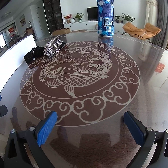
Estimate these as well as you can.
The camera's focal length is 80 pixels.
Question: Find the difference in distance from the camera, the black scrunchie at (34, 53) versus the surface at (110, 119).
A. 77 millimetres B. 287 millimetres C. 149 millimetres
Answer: C

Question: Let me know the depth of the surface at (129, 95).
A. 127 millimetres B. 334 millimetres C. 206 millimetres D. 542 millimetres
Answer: A

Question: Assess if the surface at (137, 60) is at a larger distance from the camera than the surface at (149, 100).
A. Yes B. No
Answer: A

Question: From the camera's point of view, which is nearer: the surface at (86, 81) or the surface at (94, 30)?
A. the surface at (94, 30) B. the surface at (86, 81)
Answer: B

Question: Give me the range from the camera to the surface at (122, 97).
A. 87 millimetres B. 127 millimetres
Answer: B

